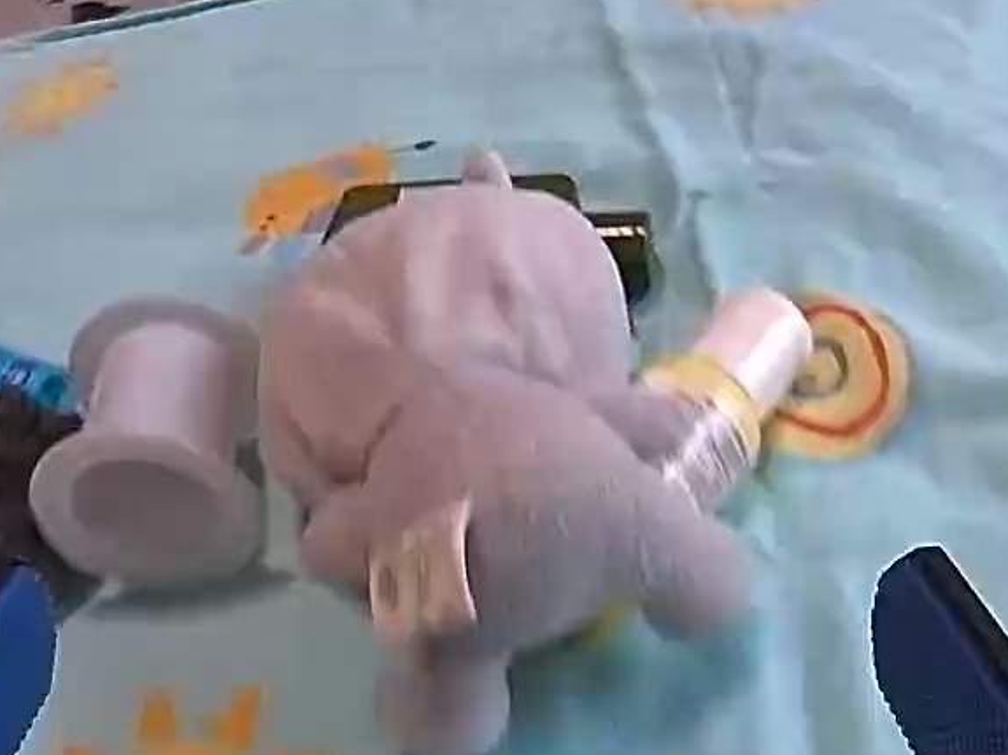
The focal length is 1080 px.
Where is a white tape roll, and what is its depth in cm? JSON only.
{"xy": [149, 496], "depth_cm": 20.7}
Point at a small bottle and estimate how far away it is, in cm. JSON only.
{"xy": [733, 377], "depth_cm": 20.9}
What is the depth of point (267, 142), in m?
0.369
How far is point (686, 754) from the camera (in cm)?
16.7
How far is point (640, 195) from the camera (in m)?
0.297
